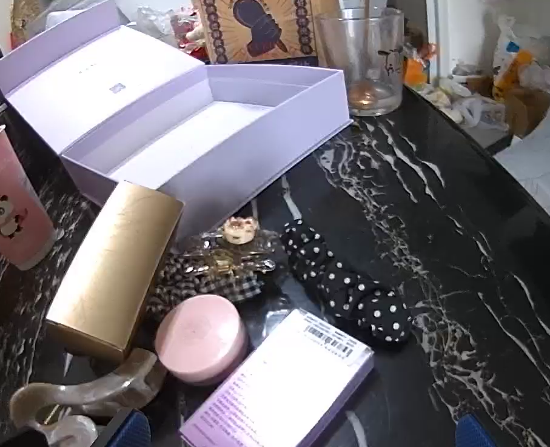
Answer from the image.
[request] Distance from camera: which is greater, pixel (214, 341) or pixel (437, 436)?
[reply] pixel (214, 341)
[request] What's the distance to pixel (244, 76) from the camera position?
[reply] 43.6cm
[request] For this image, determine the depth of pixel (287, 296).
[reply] 22.1cm
